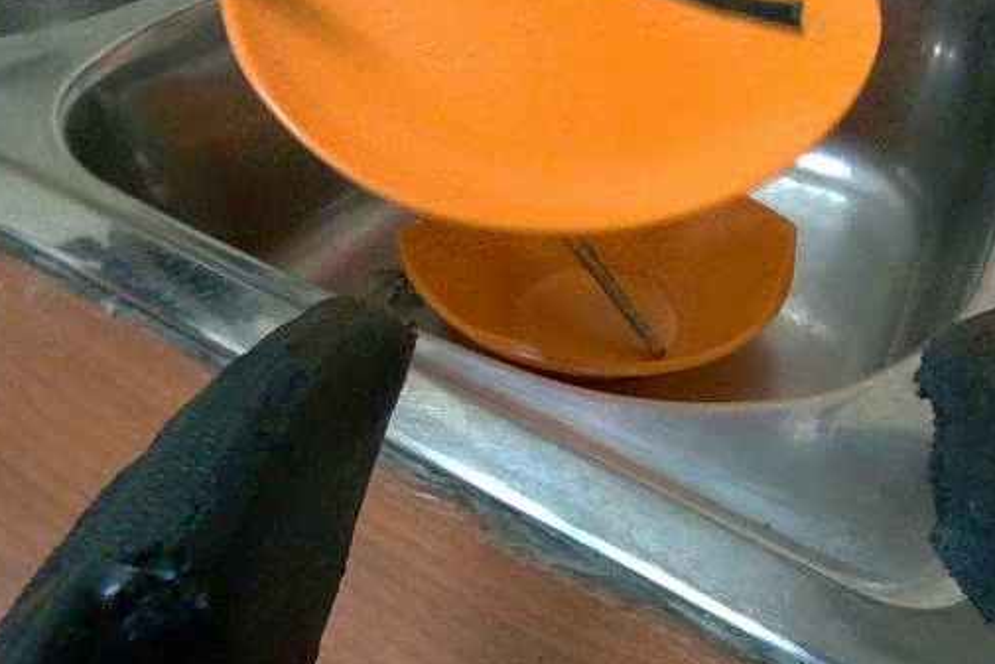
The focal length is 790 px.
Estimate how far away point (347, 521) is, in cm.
8.4
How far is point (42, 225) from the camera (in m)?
0.22
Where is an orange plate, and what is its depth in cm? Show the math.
Location: (489, 83)
Edges: (223, 10), (877, 10)
Span in the image = 877 − 223 = 654 px
Physical span ≈ 21.7 cm
Depth = focal length × physical span ÷ span in the image = 790 × 21.7 ÷ 654 = 26.2 cm
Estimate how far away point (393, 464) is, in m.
0.16
